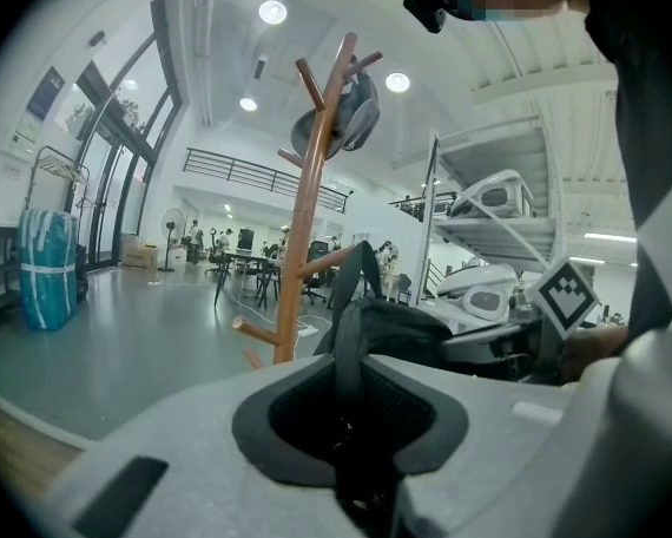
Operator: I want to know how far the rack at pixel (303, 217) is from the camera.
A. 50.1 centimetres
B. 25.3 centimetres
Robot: B. 25.3 centimetres
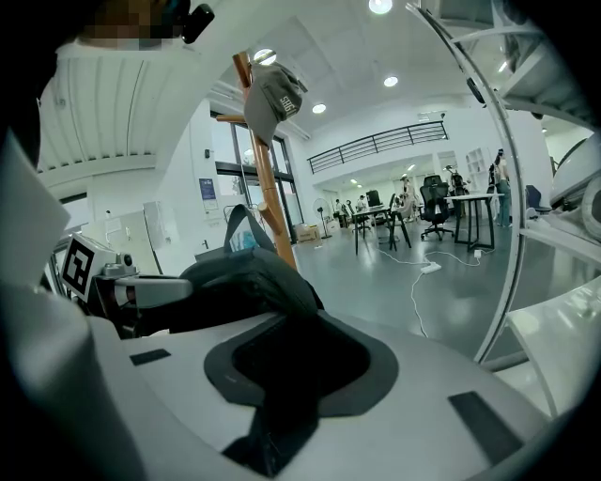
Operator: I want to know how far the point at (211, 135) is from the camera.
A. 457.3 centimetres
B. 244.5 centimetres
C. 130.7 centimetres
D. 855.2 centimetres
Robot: B. 244.5 centimetres
